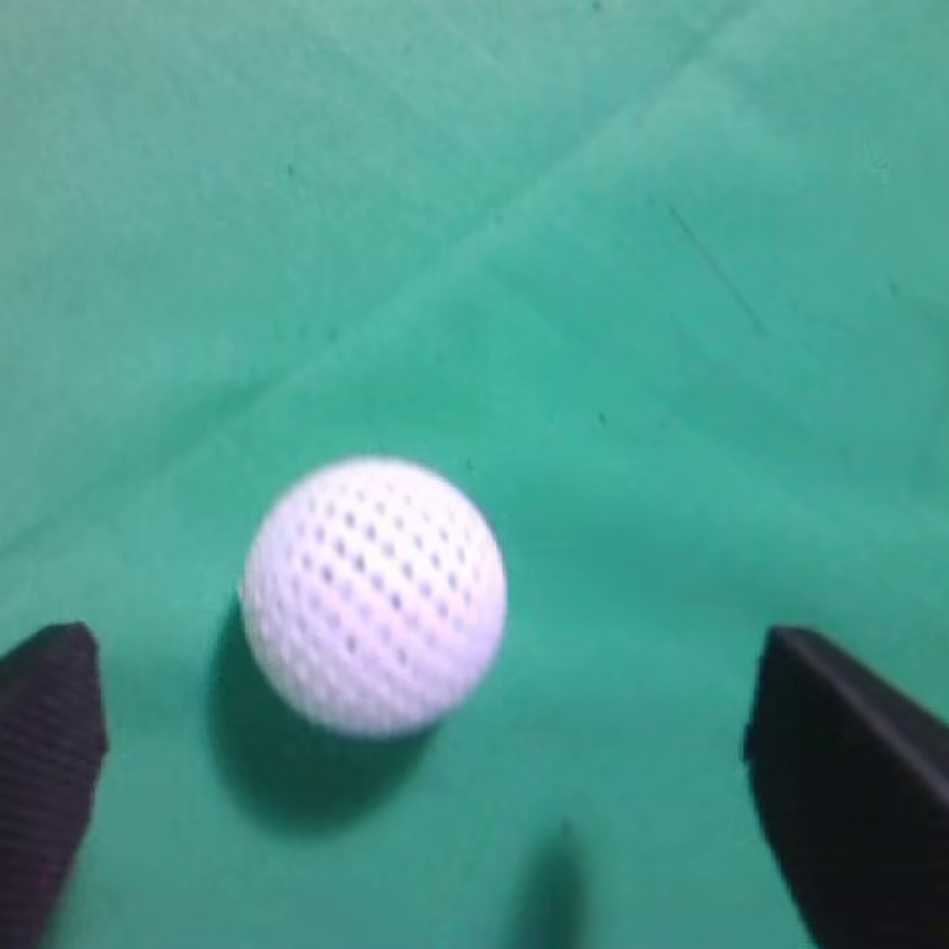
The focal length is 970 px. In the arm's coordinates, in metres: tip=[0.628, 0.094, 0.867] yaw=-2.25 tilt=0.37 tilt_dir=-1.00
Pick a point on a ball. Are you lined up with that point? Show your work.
Ball: pixel (374, 596)
Going straight down, the gripper lands at: (423, 674)
Error right in the picture ≈ -0.007 m
Error up in the picture ≈ 0.011 m
Picture right, in the arm's axes = (cos(yaw), sin(yaw)) = (cos(-2.25), sin(-2.25)) = (-0.628, -0.778)
Picture up, in the arm's axes = (-sin(yaw), cos(yaw)) = (0.778, -0.628)
Move = error right × picture right + error up × picture up = -0.007 × (-0.628, -0.778) + 0.011 × (0.778, -0.628) = (0.013, -0.001) m
New position = tip + move = (0.628, 0.094) + (0.013, -0.001) = (0.641, 0.093) m
Length of the move = √(0.013² + (-0.001)²) = 0.013 m
Lined up (within 0.02 m)? 0.013 < 0.02, so yes
